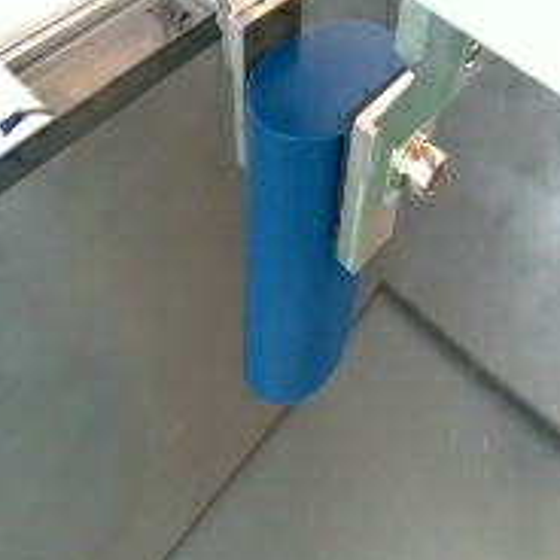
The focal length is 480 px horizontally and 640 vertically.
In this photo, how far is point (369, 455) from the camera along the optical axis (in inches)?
14.68

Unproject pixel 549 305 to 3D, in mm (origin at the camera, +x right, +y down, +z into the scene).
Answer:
(213, 15, 375)

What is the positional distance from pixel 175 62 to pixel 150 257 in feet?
0.345

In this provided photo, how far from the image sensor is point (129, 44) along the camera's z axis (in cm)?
73.7

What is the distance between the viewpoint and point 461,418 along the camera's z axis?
1.269 ft

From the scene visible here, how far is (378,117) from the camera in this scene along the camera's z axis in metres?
0.108

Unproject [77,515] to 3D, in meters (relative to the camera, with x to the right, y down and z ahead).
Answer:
(-0.129, 0.113, 0.300)

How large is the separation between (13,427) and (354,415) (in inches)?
9.66

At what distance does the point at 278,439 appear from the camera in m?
0.379

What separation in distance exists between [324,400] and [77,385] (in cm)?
19.2

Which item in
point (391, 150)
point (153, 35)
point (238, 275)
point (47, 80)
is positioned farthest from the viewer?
point (153, 35)

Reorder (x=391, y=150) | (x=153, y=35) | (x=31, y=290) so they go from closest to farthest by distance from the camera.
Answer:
(x=391, y=150), (x=31, y=290), (x=153, y=35)

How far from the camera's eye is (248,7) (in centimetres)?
13.4

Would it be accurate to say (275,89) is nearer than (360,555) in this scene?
Yes

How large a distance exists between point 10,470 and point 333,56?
262 mm

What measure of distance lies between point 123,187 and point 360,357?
0.223 m

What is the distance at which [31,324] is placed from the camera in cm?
28.6

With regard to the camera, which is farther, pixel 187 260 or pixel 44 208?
pixel 187 260

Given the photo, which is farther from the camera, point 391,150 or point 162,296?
point 162,296

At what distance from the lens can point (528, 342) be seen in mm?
381

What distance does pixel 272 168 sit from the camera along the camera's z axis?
12.5cm

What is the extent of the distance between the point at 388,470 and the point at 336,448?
0.041 m

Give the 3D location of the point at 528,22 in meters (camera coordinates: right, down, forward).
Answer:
(0.035, -0.027, 0.066)
